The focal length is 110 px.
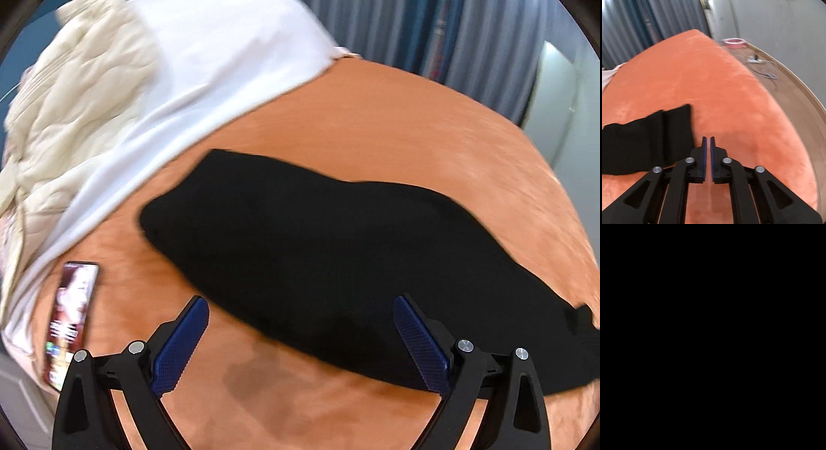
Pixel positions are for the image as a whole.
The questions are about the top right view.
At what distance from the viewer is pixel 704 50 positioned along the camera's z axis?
0.371 metres

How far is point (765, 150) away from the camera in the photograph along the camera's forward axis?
135 millimetres

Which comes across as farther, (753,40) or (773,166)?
(753,40)

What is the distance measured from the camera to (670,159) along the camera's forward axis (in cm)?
14.9

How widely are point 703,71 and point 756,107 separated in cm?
17.0

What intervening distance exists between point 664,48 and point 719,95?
657 millimetres

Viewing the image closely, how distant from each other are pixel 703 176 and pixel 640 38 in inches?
83.90

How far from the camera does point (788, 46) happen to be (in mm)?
674

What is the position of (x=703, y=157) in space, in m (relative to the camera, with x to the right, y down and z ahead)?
(-0.008, 0.039, 0.084)

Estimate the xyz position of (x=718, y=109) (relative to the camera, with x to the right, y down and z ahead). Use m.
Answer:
(0.008, -0.005, 0.193)

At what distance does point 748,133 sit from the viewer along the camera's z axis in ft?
0.515

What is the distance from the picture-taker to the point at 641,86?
12.66 inches

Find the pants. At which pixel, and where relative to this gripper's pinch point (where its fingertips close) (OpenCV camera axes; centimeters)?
[637, 139], offset (-16.0, 2.1, 5.3)

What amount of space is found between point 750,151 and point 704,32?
1.894 meters

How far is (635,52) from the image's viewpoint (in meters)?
1.345

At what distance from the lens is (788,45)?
671 mm

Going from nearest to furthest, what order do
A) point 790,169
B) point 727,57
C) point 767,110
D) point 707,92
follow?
point 790,169 → point 767,110 → point 707,92 → point 727,57

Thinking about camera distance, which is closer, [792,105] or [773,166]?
[773,166]
